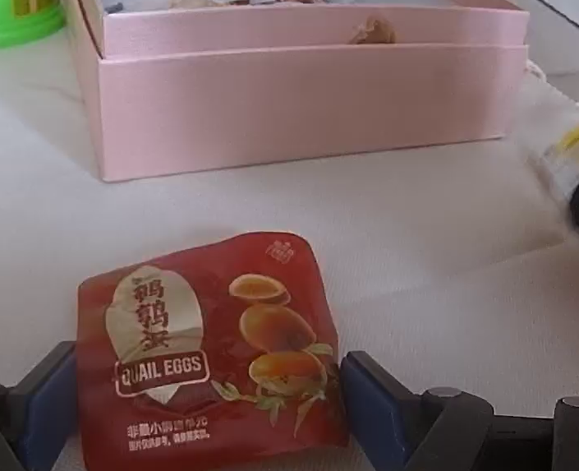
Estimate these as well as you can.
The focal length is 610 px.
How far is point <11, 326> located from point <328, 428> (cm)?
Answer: 9.6
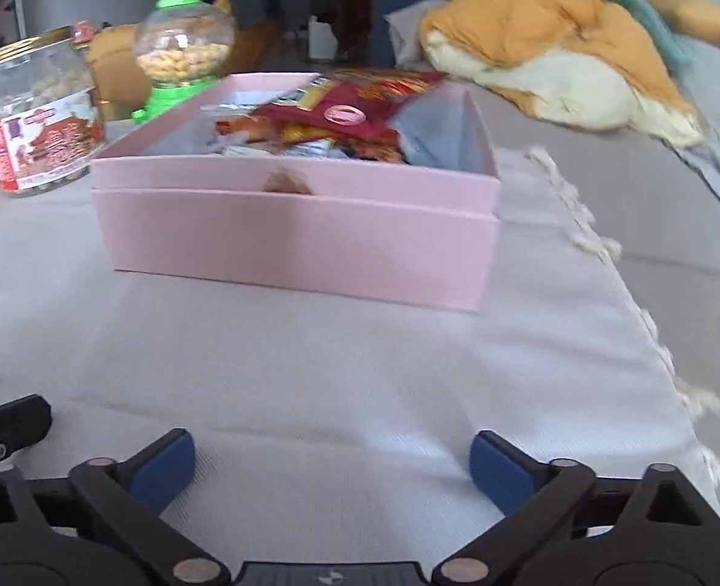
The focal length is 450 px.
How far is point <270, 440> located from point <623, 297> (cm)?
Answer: 20.2
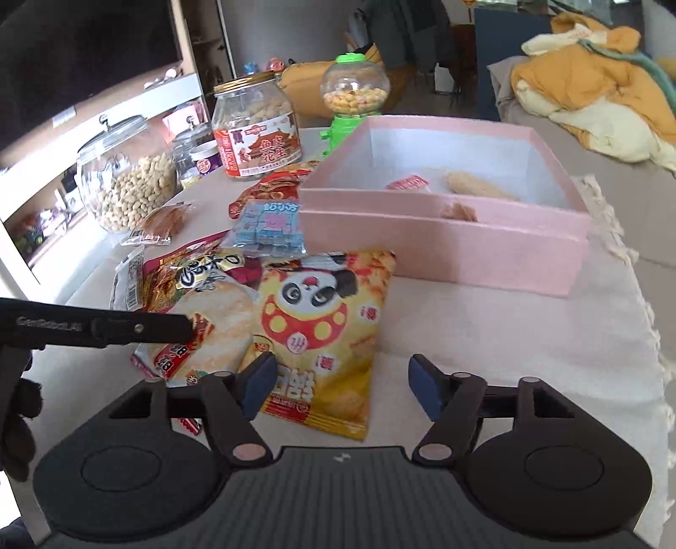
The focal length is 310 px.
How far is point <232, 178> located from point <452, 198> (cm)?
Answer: 34.9
